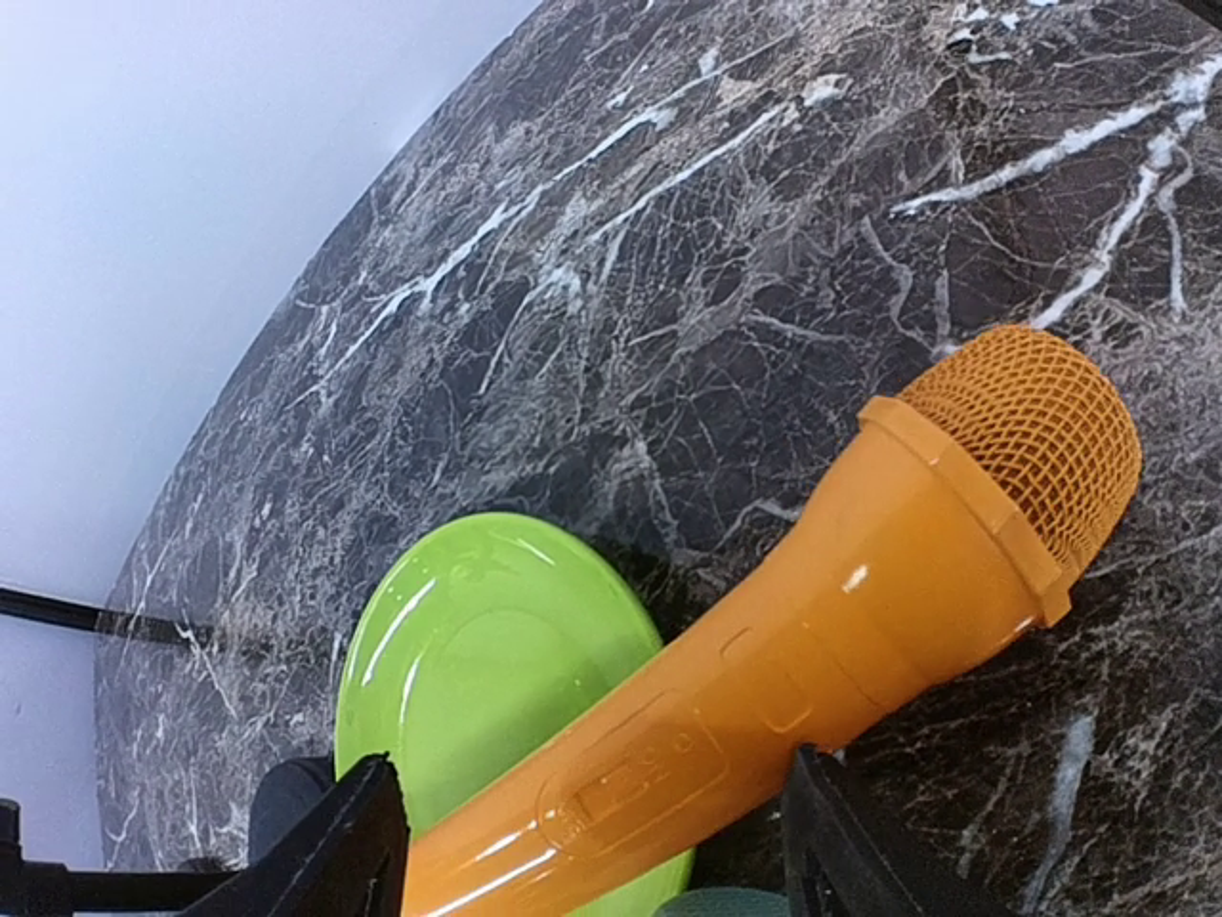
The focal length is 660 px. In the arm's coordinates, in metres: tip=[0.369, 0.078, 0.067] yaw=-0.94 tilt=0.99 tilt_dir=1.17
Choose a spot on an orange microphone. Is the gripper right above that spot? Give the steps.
Orange microphone: at (860, 574)
Where the gripper would land: (645, 782)
Gap right in the image ≈ 0.039 m
Gap up in the image ≈ 0.032 m
Image right, in the arm's axes = (cos(yaw), sin(yaw)) = (cos(-0.94), sin(-0.94)) = (0.590, -0.808)
Image up, in the arm's axes = (-sin(yaw), cos(yaw)) = (0.808, 0.590)
Move = gap right × image right + gap up × image up = 0.039 × (0.590, -0.808) + 0.032 × (0.808, 0.590) = (0.049, -0.013) m
New position = tip + move = (0.369, 0.078) + (0.049, -0.013) = (0.418, 0.065) m
Distance to move = √(0.049² + (-0.013)²) = 0.051 m
Lined up (within 0.02 m)? 0.051 ≥ 0.02, so no
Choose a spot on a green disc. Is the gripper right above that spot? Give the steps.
Green disc: at (478, 650)
Where the gripper would land: (645, 782)
Gap right in the image ≈ -0.090 m
Gap up in the image ≈ 0.028 m
Image right, in the arm's axes = (cos(yaw), sin(yaw)) = (cos(-0.94), sin(-0.94)) = (0.590, -0.808)
Image up, in the arm's axes = (-sin(yaw), cos(yaw)) = (0.808, 0.590)
Move = gap right × image right + gap up × image up = -0.090 × (0.590, -0.808) + 0.028 × (0.808, 0.590) = (-0.030, 0.089) m
New position = tip + move = (0.369, 0.078) + (-0.030, 0.089) = (0.339, 0.167) m
Distance to move = √((-0.030)² + 0.089²) = 0.094 m
Lined up (within 0.02 m)? 0.094 ≥ 0.02, so no
